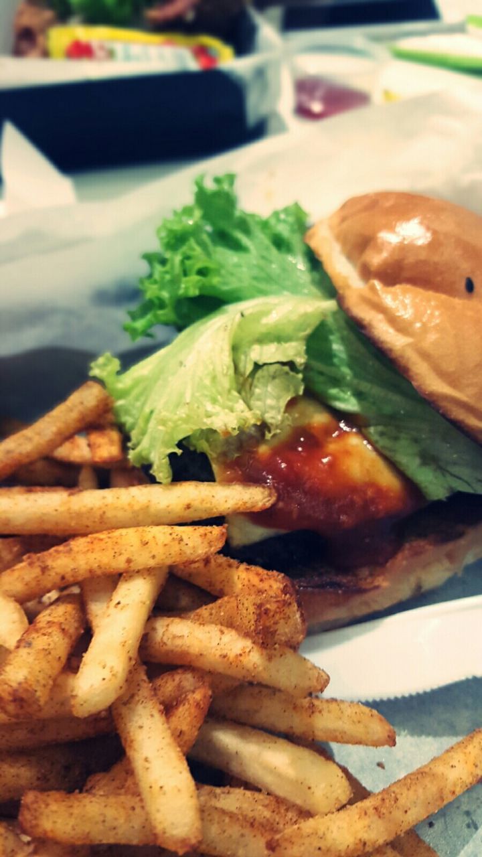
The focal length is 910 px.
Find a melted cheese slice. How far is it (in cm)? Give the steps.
Position in the image: (317, 478)
Edges: (216, 477), (415, 489)
Size in the image = √((415 − 216)² + (489 − 477)²) = 199 px
Actual size ≈ 6.8 cm
Depth = focal length × actual size ÷ size in the image = 910 × 6.8 ÷ 199 = 31.1 cm
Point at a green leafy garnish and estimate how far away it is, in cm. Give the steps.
Position in the image: (214, 379)
Edges: (125, 429), (333, 308)
Size in the image = √((333 − 125)² + (429 − 308)²) = 241 px
Actual size ≈ 8.3 cm
Depth = focal length × actual size ÷ size in the image = 910 × 8.3 ÷ 241 = 31.3 cm
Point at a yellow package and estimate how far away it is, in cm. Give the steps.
Position in the image: (138, 46)
Edges: (47, 39), (232, 55)
Size in the image = √((232 − 47)² + (55 − 39)²) = 186 px
Actual size ≈ 11.4 cm
Depth = focal length × actual size ÷ size in the image = 910 × 11.4 ÷ 186 = 55.8 cm
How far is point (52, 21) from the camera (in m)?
0.585
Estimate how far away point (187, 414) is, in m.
0.301
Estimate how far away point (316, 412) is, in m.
0.320
